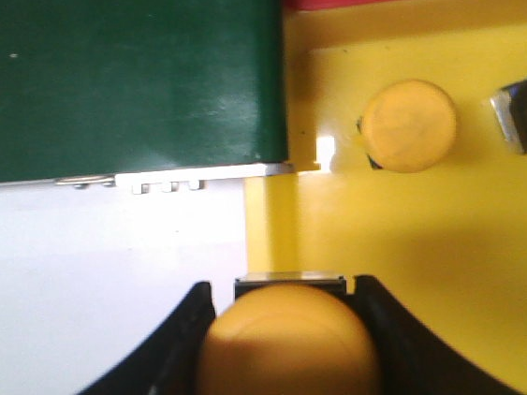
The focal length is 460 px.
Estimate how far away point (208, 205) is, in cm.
28.3
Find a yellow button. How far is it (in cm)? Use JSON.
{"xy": [409, 121], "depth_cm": 18.5}
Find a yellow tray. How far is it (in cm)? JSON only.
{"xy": [474, 238], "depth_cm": 25.5}
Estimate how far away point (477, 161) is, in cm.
25.3
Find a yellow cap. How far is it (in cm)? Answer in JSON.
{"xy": [288, 357], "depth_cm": 8.6}
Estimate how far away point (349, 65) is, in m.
0.26
